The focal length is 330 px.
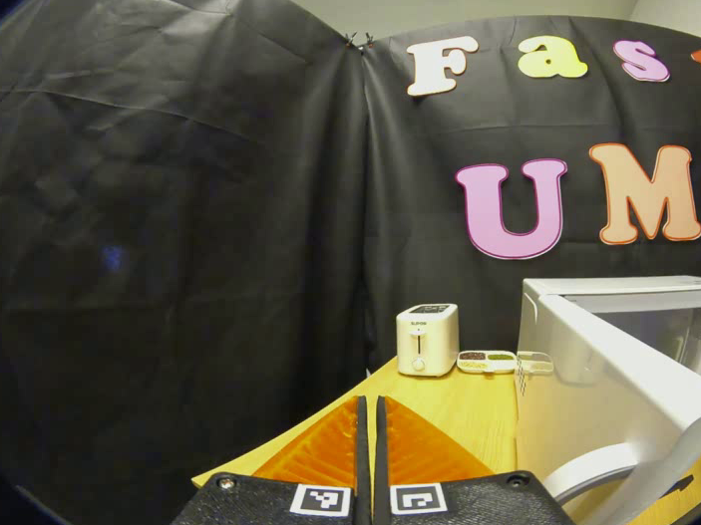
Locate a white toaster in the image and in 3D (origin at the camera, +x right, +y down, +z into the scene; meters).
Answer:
(427, 339), at (0.165, 0.190, 0.659)

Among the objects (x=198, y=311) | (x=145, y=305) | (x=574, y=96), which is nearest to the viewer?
(x=145, y=305)

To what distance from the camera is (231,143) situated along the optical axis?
22.27 inches

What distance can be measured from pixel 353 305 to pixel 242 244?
1.416ft

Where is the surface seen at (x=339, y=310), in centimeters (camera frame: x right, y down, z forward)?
(-3.0, 14.7, 85.4)

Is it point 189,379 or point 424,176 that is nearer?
point 189,379

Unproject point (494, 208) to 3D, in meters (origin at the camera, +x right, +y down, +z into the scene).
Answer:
(0.389, -0.166, 0.792)

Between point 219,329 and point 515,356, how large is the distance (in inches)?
29.01

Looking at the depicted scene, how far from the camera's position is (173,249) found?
460 mm

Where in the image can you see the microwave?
[668,312]

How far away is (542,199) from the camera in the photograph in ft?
2.320

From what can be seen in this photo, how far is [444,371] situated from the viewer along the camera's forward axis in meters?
0.658

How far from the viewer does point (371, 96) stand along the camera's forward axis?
1.035m

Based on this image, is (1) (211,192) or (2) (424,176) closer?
(1) (211,192)

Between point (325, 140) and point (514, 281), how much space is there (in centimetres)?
68.1

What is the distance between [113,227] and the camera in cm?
37.2

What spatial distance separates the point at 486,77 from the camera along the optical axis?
0.796m

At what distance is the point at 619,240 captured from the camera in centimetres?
58.9

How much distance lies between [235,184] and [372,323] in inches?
24.05
